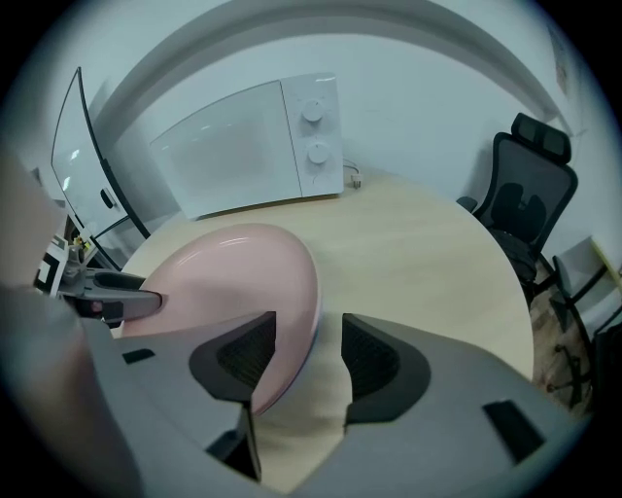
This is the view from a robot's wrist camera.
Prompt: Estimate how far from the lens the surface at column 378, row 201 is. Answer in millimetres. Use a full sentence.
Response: From the lens, the surface at column 378, row 201 is about 302 millimetres away.

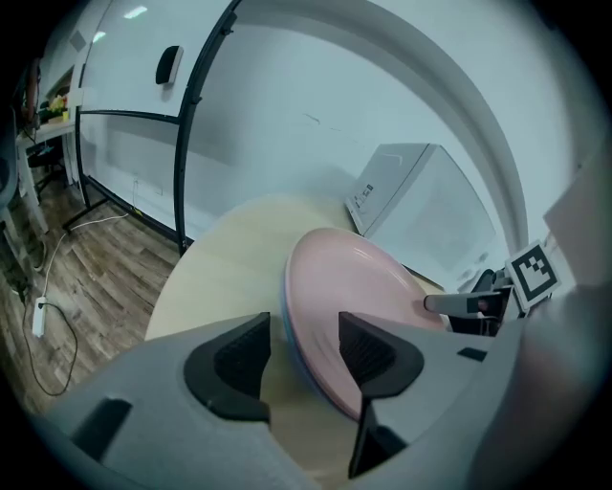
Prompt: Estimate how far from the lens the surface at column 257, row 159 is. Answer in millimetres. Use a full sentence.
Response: From the lens, the surface at column 257, row 159 is about 562 millimetres away.

